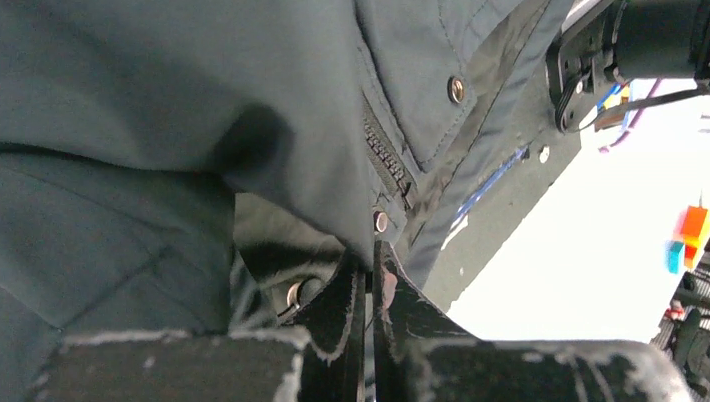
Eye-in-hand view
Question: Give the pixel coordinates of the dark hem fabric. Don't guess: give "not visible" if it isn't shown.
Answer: 345,218

